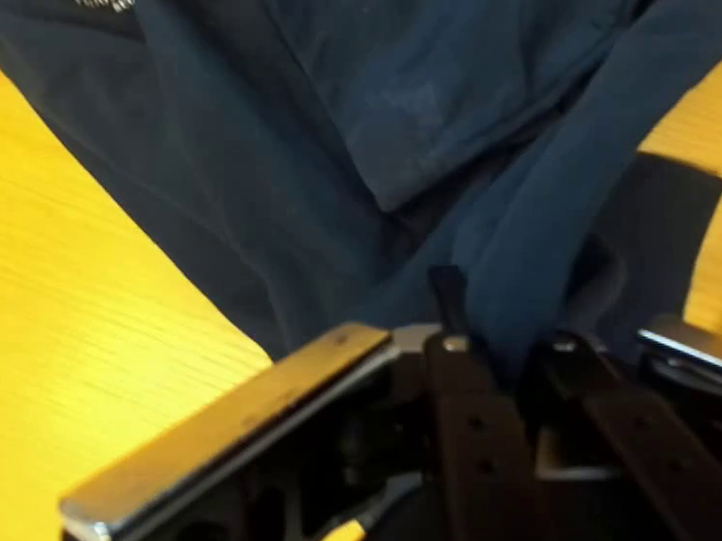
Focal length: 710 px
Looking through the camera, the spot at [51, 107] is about 11.9in away.
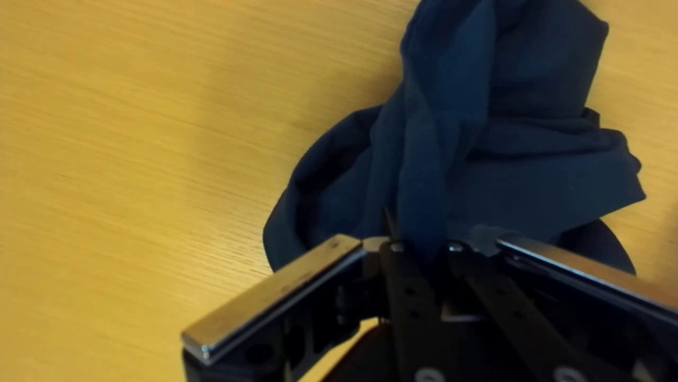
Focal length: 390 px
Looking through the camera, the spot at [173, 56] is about 11.4in away.
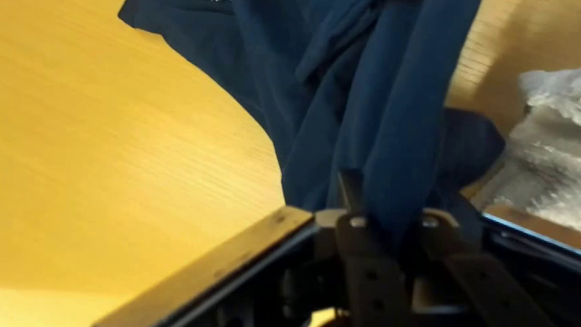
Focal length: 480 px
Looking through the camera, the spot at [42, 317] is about 24.5in away.
